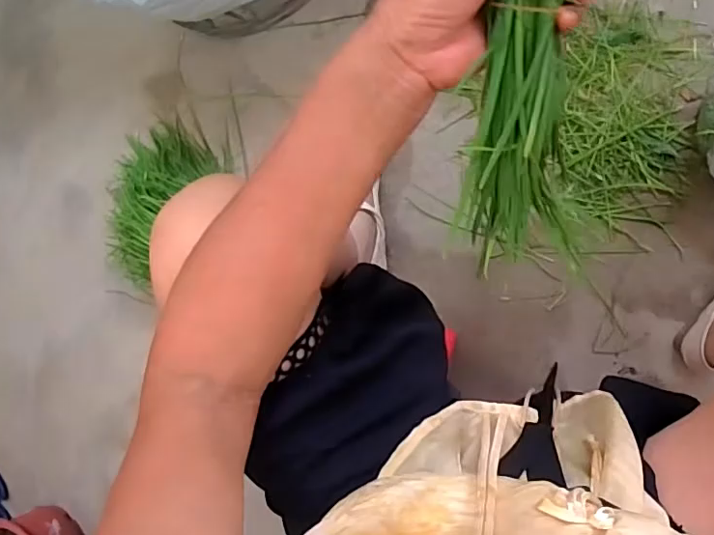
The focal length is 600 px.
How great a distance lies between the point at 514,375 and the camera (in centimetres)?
81.8

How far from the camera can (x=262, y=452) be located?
0.41m

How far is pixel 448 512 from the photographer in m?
0.29

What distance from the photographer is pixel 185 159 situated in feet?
2.89

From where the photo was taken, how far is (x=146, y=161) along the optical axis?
0.89m

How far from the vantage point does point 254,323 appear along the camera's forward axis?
1.117 ft

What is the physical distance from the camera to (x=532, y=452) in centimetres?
44.4

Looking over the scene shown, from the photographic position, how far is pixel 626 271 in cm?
76.0
